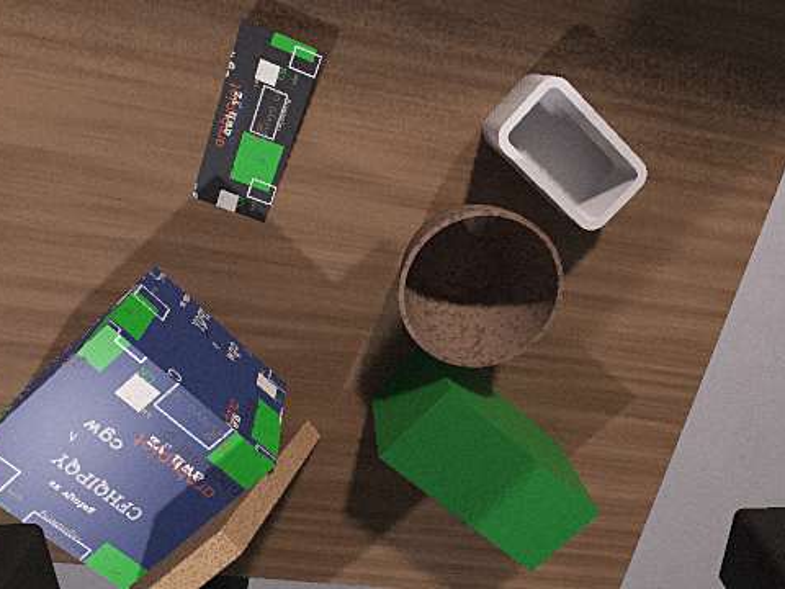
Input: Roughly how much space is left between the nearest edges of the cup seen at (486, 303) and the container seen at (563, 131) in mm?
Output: 20 mm
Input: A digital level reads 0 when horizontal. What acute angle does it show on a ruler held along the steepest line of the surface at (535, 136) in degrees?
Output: 0 deg
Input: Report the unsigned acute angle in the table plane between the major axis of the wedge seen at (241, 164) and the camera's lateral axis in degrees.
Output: 68 deg
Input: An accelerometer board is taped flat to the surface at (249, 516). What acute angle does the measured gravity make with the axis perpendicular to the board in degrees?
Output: 90 deg
